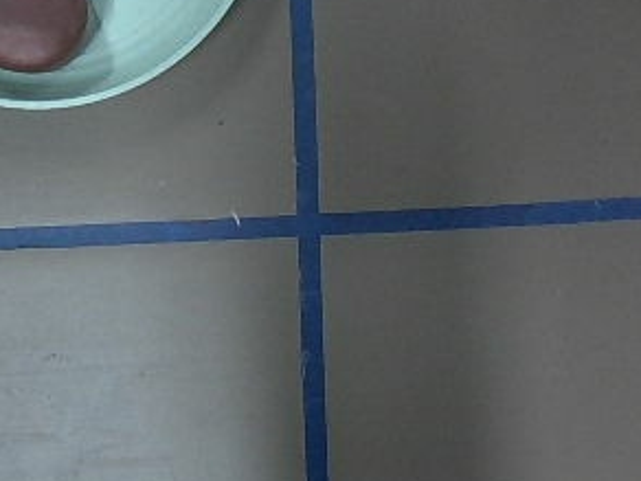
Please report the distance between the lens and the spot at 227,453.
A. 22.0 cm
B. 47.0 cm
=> B. 47.0 cm
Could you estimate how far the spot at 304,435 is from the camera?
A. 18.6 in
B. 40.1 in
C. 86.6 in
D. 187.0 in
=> A. 18.6 in
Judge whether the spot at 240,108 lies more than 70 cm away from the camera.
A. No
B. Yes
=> A. No
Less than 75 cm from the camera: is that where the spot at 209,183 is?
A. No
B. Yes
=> B. Yes
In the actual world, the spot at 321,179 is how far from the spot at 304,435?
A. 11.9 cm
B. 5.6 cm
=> A. 11.9 cm
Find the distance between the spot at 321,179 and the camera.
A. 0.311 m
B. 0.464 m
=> B. 0.464 m
